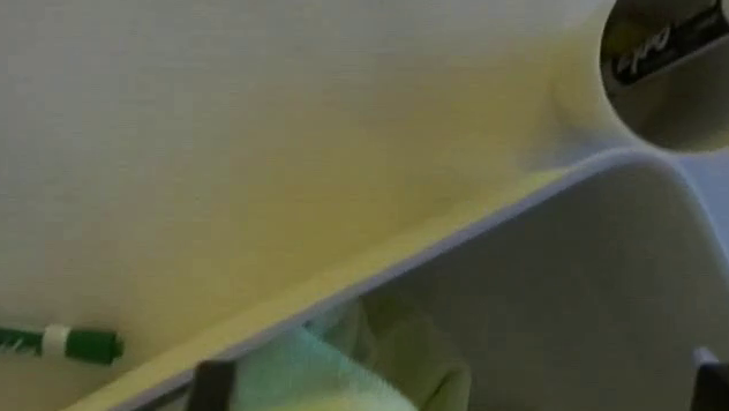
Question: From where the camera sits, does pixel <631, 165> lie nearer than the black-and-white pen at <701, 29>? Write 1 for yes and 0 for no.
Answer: 1

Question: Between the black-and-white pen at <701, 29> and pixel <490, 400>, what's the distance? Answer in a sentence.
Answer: My estimate is 211 mm.

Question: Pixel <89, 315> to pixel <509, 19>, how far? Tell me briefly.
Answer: Around 273 mm.

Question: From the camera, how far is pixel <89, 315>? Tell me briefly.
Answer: About 450 mm from the camera.

